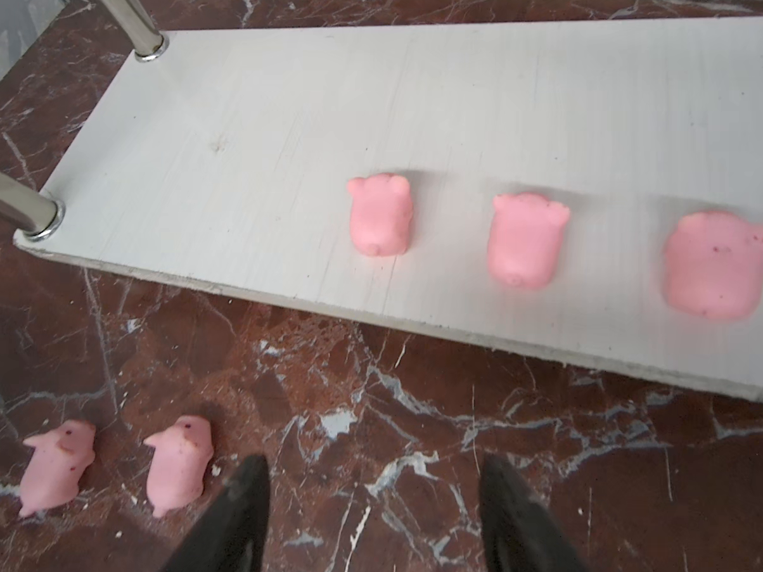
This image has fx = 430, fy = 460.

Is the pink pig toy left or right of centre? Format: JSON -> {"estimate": "left"}
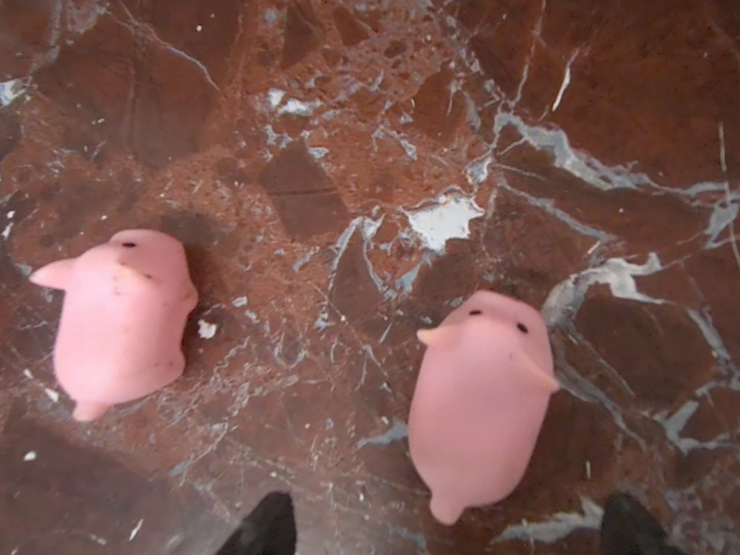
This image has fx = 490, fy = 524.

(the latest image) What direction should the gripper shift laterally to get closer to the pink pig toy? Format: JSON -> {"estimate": "left"}
